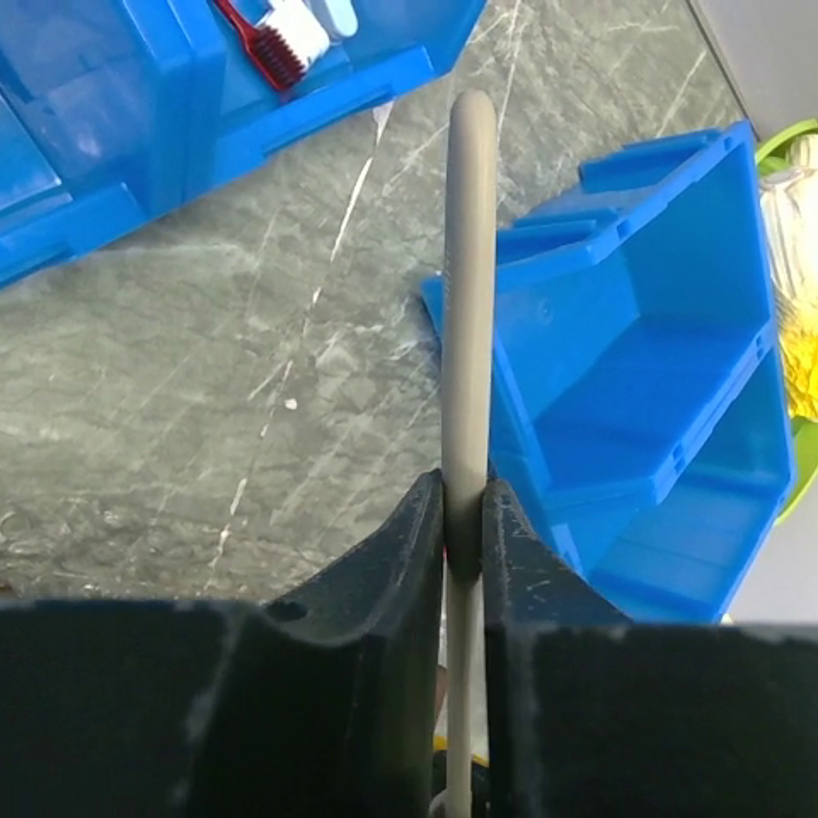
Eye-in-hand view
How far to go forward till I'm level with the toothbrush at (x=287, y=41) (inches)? 9.0 in
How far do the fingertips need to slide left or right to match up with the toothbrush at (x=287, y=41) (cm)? Left: 8.9 cm
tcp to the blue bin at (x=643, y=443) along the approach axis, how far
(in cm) 16.7 cm
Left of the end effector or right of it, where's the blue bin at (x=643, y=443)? Right
